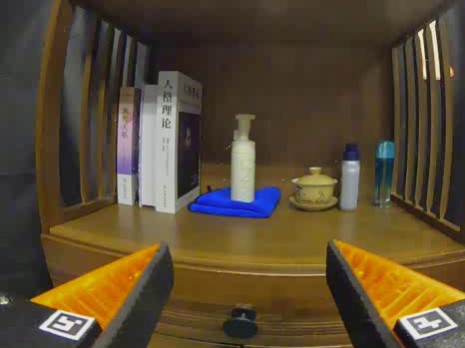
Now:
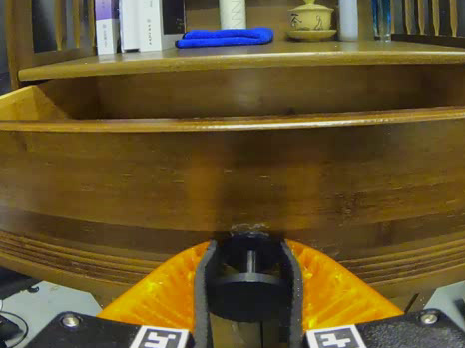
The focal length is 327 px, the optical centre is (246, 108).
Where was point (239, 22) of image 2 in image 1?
[248, 190]
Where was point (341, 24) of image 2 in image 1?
[342, 196]
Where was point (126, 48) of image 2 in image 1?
[143, 203]
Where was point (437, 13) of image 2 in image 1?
[432, 185]
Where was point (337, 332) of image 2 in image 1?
on the gripper
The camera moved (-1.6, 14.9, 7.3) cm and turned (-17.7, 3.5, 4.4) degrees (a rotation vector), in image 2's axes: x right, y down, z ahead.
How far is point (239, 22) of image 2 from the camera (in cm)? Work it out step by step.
Same point in image 1: (248, 190)
Lens distortion: too large to triangulate
Depth ~ 53.5 cm
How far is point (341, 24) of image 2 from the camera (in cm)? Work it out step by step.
Same point in image 1: (342, 196)
Lens distortion: too large to triangulate
Depth ~ 52.3 cm
